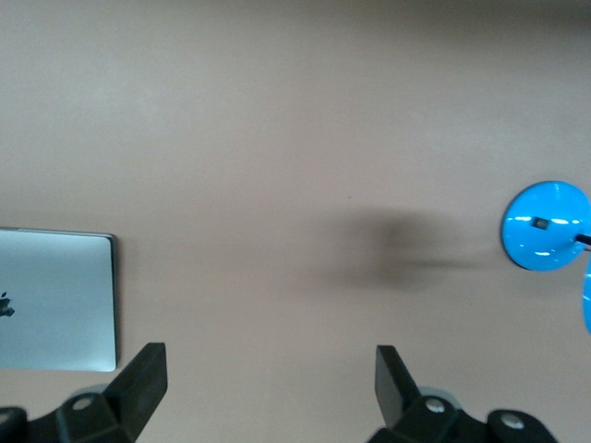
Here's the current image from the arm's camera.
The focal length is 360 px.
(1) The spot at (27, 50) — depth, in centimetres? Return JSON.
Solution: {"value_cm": 45.1}
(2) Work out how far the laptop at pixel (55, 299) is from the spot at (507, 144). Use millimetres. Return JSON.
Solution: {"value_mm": 690}
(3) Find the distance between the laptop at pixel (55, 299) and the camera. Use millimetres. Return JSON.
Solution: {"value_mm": 505}
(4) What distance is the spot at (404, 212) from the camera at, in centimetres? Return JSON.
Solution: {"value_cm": 52.8}
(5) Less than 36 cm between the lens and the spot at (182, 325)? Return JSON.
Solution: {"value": false}
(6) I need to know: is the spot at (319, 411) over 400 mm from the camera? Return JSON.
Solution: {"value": true}
